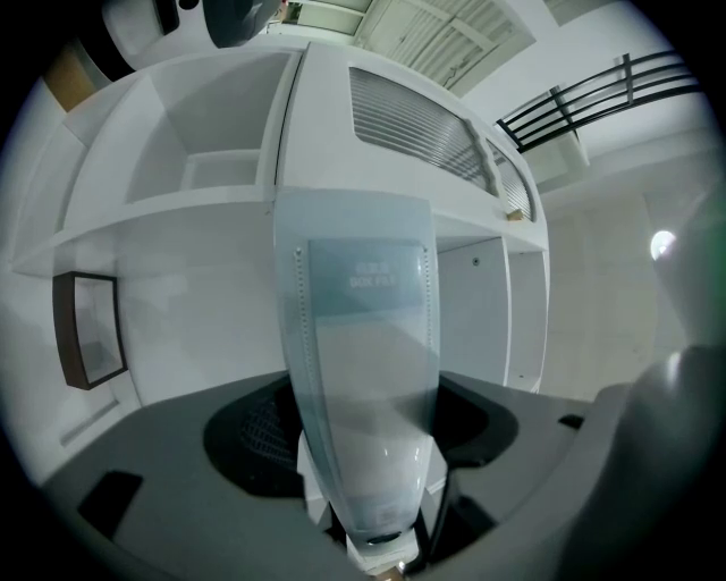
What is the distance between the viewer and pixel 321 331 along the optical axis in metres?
0.074

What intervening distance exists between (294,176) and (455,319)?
1.196ft

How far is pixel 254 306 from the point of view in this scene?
0.922 ft

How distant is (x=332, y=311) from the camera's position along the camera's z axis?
0.074 meters

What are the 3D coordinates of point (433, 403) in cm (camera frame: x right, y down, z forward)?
(4.1, 6.7, 8.7)

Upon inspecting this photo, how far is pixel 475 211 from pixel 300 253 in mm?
216

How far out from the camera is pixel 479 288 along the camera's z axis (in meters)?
0.281

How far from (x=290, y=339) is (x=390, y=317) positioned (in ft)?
0.154

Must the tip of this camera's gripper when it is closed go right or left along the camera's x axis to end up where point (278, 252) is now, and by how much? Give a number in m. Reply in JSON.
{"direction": "left", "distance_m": 0.045}

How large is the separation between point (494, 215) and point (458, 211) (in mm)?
93

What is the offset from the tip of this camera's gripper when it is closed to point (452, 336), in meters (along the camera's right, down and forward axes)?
(0.184, 0.048, 0.234)

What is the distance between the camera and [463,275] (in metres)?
0.310

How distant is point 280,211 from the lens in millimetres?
69

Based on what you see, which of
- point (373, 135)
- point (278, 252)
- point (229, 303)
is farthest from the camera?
point (229, 303)

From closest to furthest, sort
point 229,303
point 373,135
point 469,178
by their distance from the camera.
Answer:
point 373,135 < point 469,178 < point 229,303

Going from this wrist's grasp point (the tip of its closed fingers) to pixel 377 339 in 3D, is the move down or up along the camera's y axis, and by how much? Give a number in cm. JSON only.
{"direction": "up", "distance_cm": 3.0}

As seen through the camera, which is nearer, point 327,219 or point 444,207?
point 327,219

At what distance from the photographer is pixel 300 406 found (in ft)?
0.236

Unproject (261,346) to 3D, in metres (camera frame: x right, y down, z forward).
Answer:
(-0.194, 0.107, 0.288)

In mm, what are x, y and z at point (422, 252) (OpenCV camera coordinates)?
(30, -19, 84)

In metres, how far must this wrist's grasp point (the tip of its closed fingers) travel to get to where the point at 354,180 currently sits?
0.138

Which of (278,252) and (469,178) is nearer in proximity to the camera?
(278,252)

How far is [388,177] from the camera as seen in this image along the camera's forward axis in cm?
13.0

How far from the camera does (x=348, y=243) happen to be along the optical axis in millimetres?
76

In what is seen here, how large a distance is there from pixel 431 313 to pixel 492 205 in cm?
23.6

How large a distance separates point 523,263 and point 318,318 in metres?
0.614
